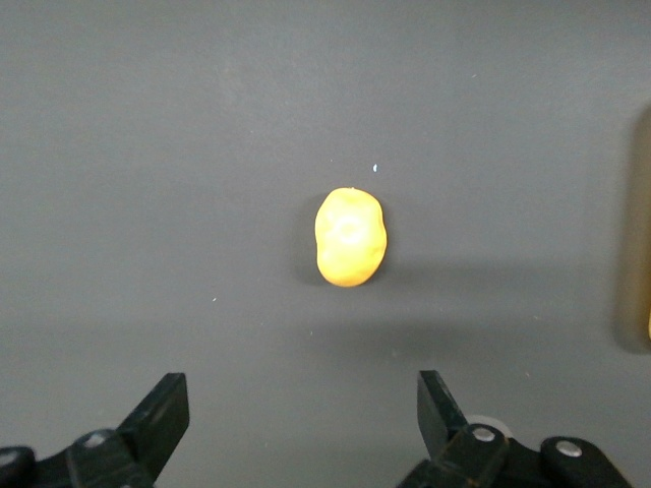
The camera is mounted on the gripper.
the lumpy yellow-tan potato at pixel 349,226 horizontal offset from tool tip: 2.9 centimetres right
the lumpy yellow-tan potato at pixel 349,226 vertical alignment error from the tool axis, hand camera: 6.5 centimetres up
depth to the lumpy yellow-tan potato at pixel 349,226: 35.7 centimetres
